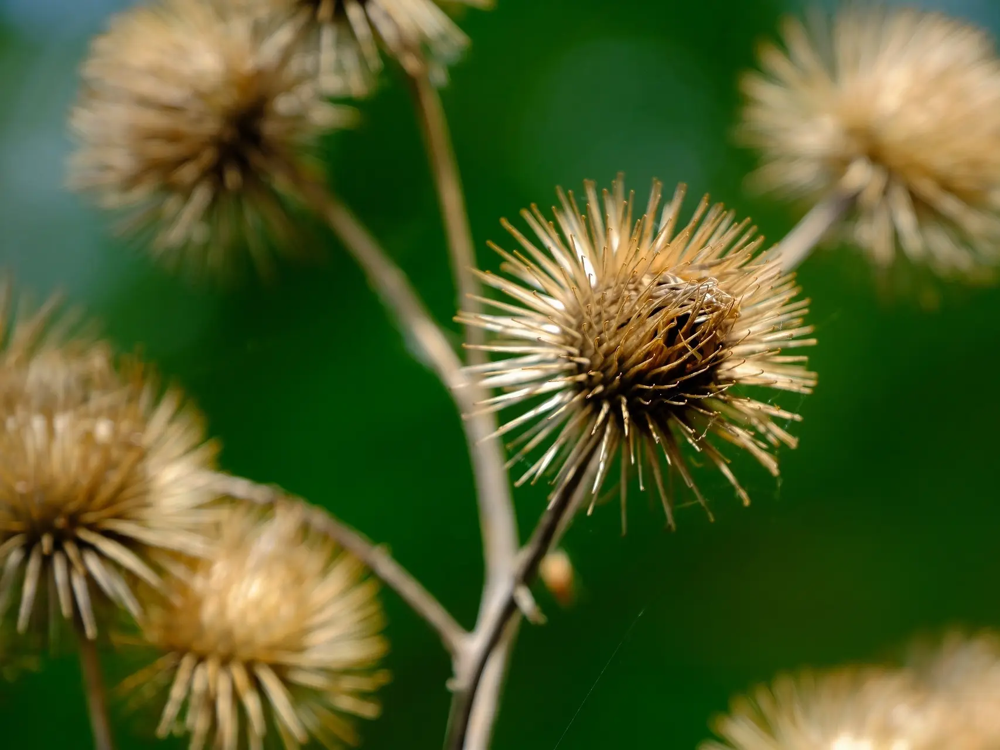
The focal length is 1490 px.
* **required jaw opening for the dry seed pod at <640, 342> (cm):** 2.8
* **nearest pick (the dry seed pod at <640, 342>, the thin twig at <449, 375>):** dry seed pod
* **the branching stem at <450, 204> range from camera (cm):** 15.7
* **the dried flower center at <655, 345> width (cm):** 1.3
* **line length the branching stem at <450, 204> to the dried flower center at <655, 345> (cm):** 5.0
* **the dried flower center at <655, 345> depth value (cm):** 11.3
